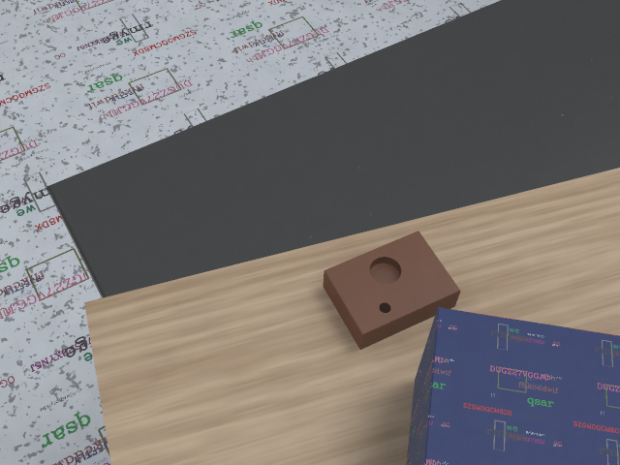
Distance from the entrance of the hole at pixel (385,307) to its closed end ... 0.011 m
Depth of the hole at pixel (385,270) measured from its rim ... 0.008 m
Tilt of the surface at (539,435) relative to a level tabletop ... 0 degrees
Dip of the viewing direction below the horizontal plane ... 56 degrees
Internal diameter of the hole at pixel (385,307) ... 0.008 m
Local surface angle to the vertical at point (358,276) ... 90 degrees
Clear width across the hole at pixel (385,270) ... 0.021 m
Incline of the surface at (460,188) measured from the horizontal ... 0 degrees
